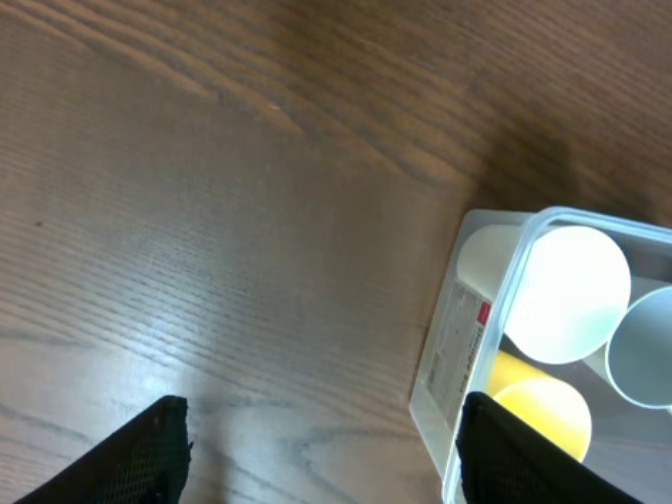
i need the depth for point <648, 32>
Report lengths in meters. That's 0.332 metres.
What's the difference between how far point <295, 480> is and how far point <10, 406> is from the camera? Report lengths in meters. My estimate is 0.051 metres.
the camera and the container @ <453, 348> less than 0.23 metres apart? no
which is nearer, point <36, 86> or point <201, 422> Point <36, 86> is in front.
